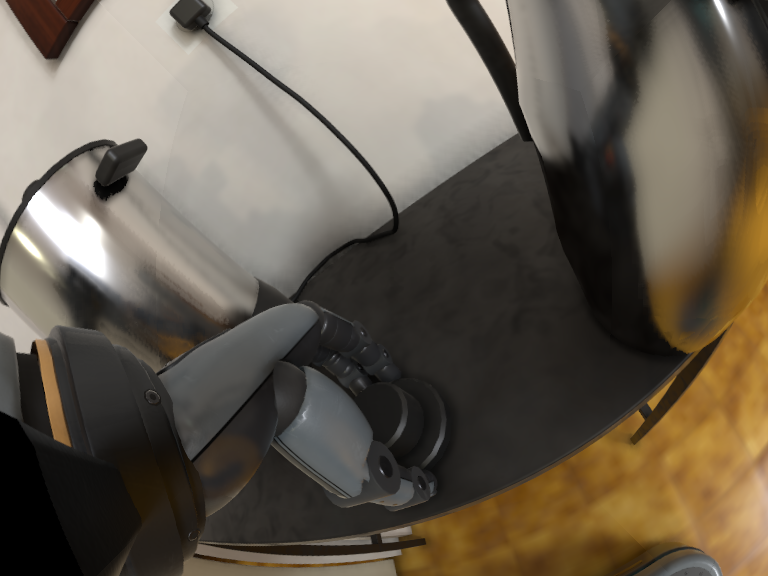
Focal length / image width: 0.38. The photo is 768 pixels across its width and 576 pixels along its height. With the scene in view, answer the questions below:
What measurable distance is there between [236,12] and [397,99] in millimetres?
223

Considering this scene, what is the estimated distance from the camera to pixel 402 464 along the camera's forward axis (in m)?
0.142

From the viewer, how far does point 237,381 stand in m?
0.063

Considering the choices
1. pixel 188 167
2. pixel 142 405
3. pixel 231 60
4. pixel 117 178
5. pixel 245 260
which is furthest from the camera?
pixel 245 260

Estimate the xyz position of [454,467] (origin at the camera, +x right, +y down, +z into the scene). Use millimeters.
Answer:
(39, 99, 136)

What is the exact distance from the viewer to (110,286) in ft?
0.466

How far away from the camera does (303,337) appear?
0.104 meters

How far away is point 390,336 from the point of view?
9.12 inches

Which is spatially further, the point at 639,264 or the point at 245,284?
the point at 245,284

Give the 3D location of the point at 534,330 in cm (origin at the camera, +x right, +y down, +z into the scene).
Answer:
(9.1, 2.6, 15.9)

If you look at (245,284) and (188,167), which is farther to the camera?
(188,167)

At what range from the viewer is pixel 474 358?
0.174 meters

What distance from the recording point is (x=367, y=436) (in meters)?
0.088

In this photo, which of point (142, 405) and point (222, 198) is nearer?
point (142, 405)

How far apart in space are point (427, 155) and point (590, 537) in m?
0.991

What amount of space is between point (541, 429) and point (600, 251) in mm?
93

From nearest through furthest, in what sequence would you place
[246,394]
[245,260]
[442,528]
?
1. [246,394]
2. [245,260]
3. [442,528]

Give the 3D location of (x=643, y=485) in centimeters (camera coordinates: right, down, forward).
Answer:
(70.9, 54.0, 42.9)

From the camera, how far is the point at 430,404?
158mm

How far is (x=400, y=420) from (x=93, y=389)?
0.438 feet

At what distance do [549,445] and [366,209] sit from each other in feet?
1.079

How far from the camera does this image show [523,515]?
1.965 ft

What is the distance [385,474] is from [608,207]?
11.5 centimetres
